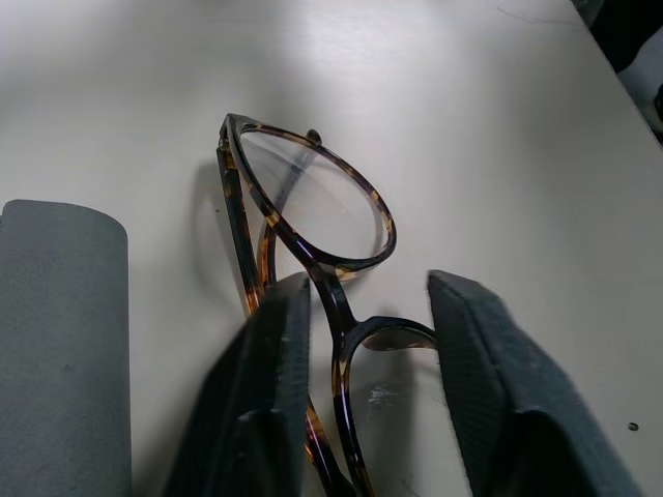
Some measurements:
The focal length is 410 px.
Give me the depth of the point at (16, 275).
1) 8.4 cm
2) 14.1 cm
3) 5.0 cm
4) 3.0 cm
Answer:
1)
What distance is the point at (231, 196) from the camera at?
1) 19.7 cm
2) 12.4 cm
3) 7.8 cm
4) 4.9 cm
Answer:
2)
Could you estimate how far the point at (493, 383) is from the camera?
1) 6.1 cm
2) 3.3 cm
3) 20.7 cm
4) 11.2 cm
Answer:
1)
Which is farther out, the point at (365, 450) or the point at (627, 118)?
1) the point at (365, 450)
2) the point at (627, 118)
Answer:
2)
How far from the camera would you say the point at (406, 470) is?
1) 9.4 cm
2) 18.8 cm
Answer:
1)
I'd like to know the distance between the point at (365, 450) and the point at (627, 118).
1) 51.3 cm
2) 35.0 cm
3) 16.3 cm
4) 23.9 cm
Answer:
3)
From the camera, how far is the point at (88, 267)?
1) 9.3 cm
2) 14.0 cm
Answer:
1)
